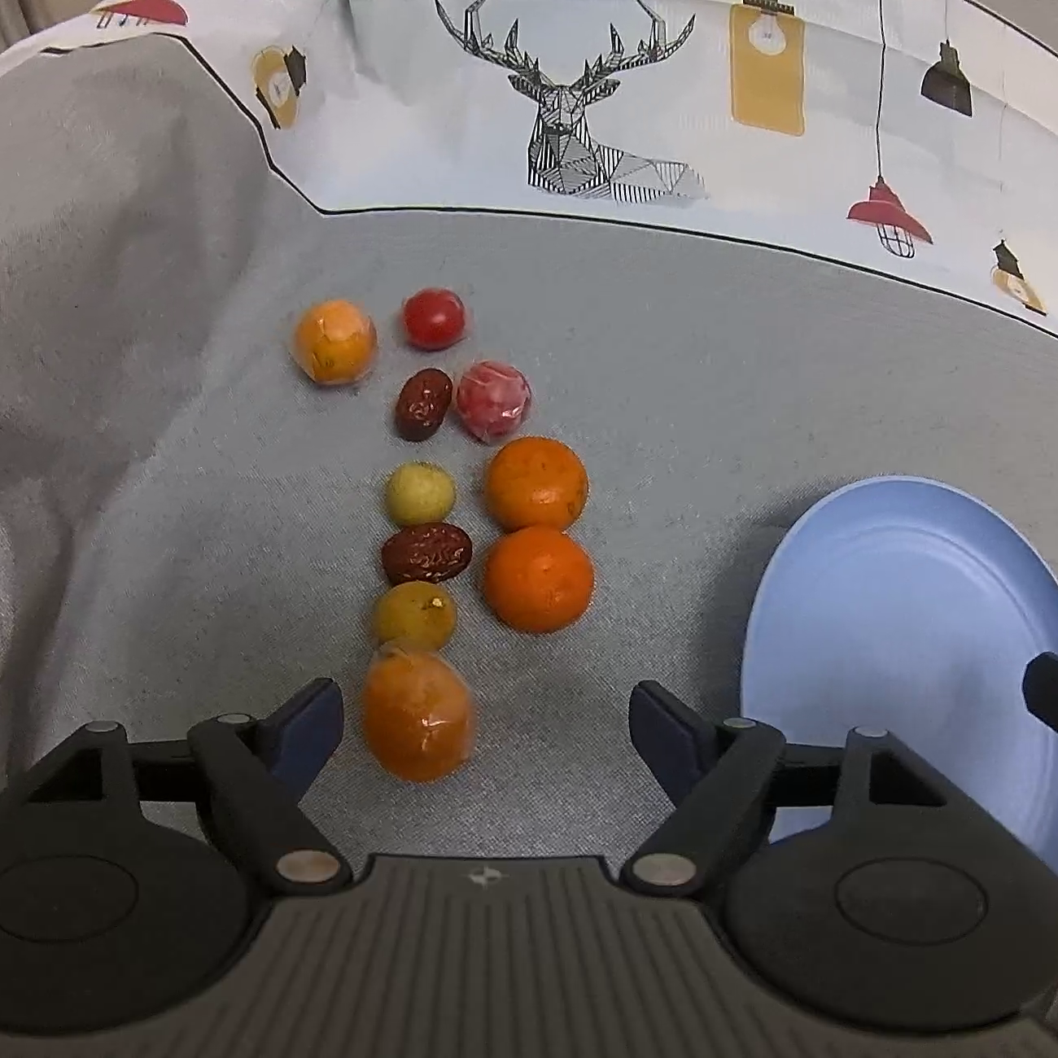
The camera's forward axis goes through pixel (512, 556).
What are the camera-frame x, y, z coordinates of the wrinkled dark red date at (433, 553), in centimetres? The axes are x forward, y right, z down.
Answer:
(21.1, -2.0, 0.3)
